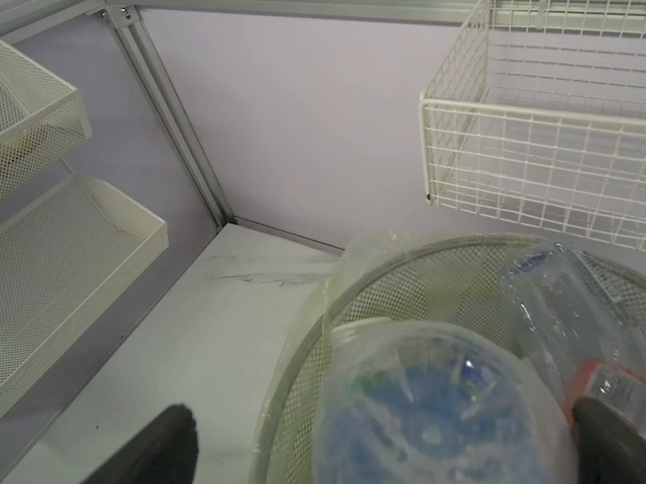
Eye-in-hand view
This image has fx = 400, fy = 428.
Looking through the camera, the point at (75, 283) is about 0.58 metres away.
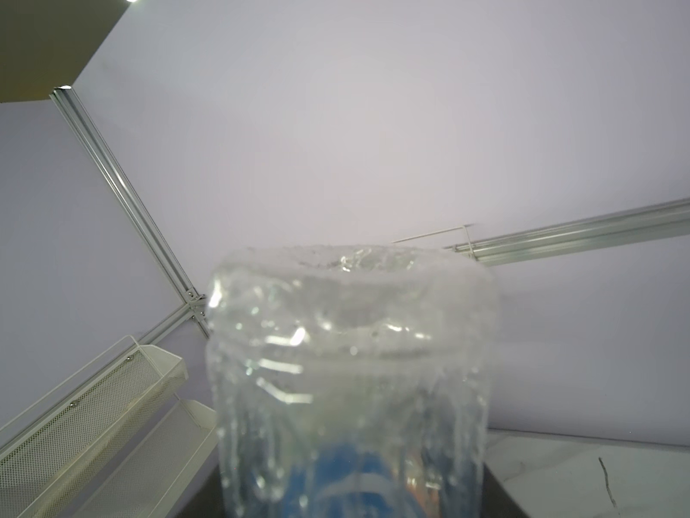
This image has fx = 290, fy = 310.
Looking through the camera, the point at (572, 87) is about 0.33 metres away.
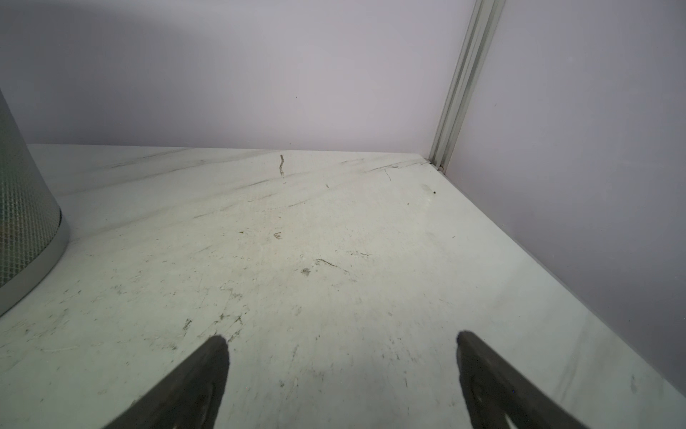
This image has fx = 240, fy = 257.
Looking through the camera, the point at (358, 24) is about 0.38 metres away.
